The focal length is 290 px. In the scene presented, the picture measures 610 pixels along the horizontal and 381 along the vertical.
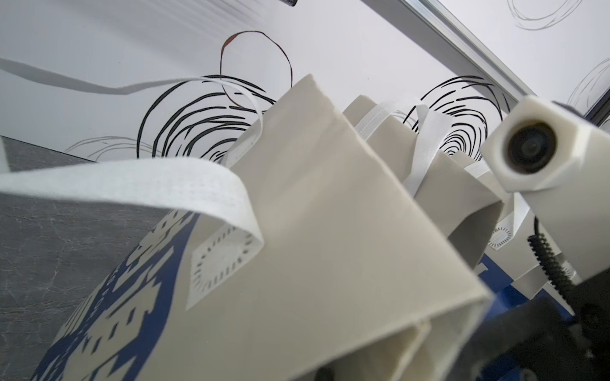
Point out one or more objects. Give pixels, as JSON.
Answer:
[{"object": "cream gusset", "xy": [367, 379]}]

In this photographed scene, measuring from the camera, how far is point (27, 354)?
0.23 metres

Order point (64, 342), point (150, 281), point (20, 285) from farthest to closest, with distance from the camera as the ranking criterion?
1. point (20, 285)
2. point (64, 342)
3. point (150, 281)

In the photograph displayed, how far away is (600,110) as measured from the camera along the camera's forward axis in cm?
67.3

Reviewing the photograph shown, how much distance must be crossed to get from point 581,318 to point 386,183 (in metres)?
0.10

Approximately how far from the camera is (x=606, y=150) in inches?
4.10

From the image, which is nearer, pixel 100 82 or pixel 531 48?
pixel 100 82

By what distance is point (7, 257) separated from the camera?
0.29 meters

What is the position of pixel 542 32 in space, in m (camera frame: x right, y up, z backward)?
(0.483, 0.298, -0.563)

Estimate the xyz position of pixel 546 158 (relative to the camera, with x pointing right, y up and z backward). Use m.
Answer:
(0.104, 0.013, -0.114)

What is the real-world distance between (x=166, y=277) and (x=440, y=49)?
1.948 feet

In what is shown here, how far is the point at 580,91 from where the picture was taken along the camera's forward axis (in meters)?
0.65

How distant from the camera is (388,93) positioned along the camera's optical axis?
0.57 meters

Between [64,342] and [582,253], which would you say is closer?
[582,253]

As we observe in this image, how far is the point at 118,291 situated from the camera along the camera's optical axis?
0.17 m

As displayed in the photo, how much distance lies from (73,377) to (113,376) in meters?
0.04

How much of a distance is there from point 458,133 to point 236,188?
68.5cm

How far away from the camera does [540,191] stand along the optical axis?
12.1 cm
